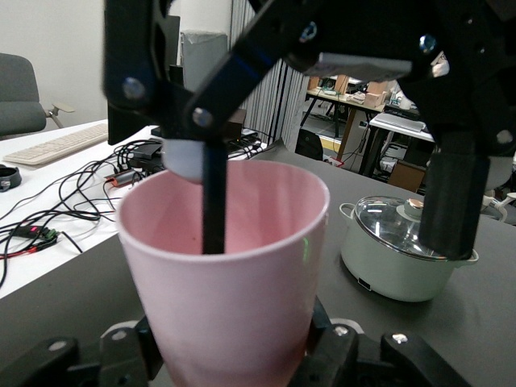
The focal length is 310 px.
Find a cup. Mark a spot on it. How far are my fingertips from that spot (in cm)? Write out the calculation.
Where the fingertips would meet: pixel (241, 315), depth ≈ 16.4 cm
Cup: pixel (228, 314), depth ≈ 7.8 cm
Forward = object depth - fingertip depth = 7.8 - 16.4 = -8.6 cm
Right of the fingertips ≈ 0.2 cm
Down from the fingertips ≈ -3.3 cm
Straight-line distance = √(forward² + right² + down²) = √((-8.6)² + 0.2² + (-3.3)²) = 9.2 cm
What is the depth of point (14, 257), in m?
0.64
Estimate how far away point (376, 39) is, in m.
0.12
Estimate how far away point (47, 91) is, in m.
2.07
